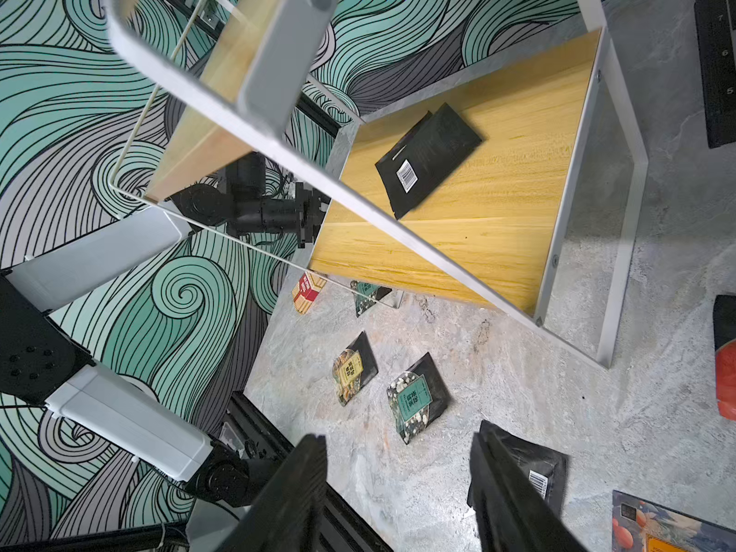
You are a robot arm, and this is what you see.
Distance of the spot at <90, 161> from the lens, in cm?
62.8 cm

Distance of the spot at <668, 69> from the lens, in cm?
29.9 cm

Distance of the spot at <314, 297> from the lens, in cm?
65.4 cm

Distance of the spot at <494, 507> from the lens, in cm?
7.6 cm

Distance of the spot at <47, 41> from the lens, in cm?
58.4 cm

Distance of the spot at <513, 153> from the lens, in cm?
21.6 cm

